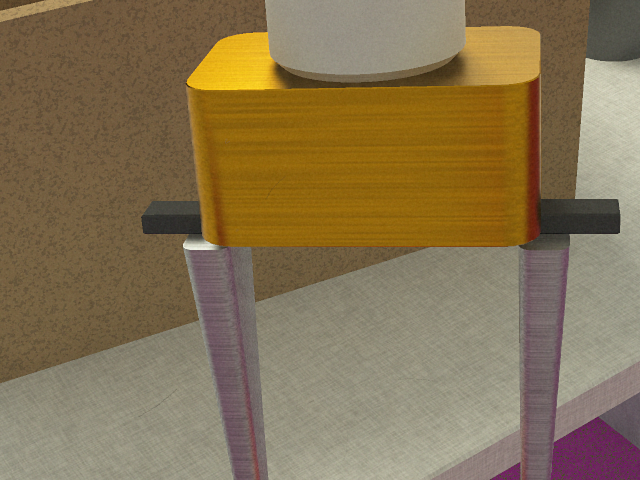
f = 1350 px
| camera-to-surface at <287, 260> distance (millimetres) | 818 |
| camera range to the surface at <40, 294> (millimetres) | 755 |
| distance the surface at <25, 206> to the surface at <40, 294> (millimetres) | 59 |
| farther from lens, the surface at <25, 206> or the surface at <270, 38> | surface at <25, 206> |
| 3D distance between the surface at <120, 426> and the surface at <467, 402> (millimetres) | 191 |
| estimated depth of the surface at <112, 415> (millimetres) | 751 |
